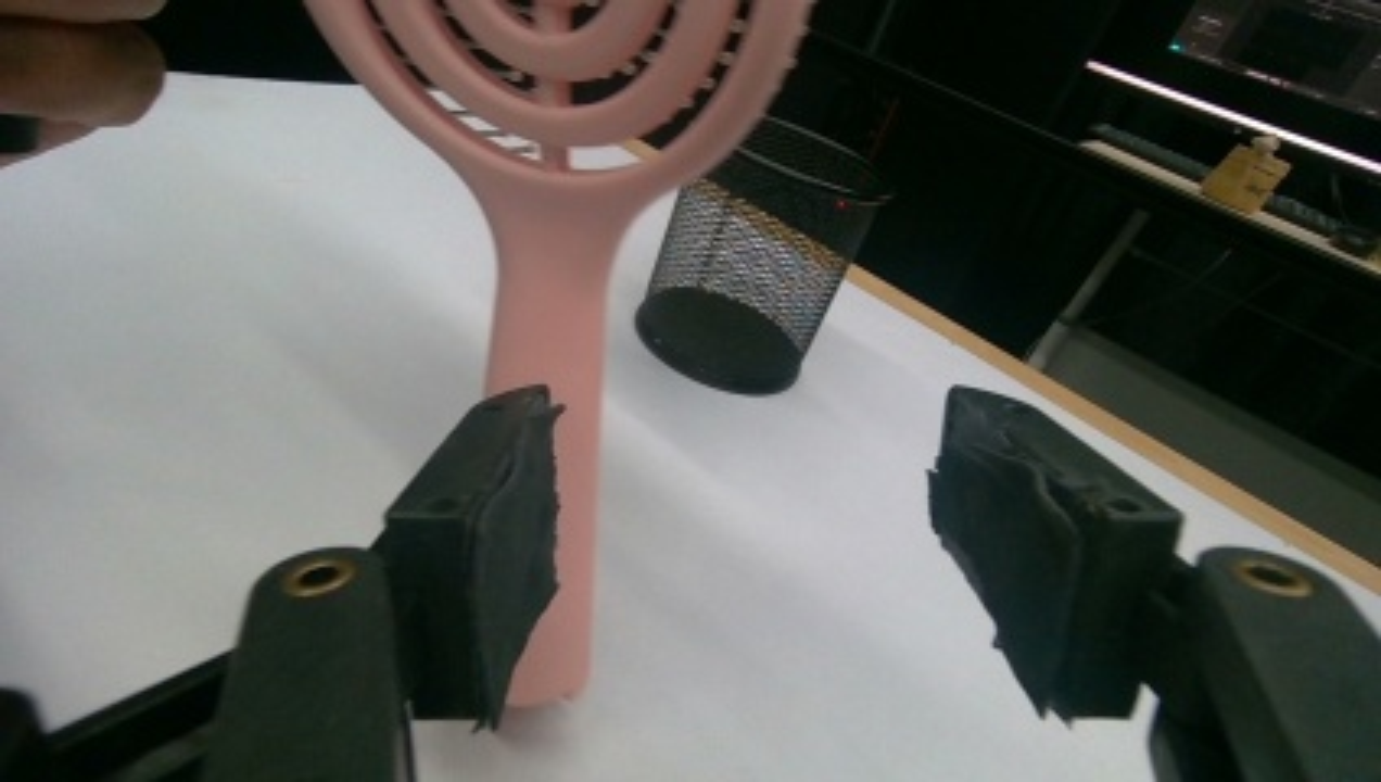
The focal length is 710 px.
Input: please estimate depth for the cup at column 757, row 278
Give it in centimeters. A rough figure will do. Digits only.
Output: 29
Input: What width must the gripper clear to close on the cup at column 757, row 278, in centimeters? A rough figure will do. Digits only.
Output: 8
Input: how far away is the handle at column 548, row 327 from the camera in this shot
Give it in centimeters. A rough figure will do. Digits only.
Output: 14
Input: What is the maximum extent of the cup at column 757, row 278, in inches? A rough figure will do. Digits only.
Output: 5
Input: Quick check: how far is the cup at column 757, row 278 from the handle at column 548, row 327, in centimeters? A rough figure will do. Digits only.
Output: 16
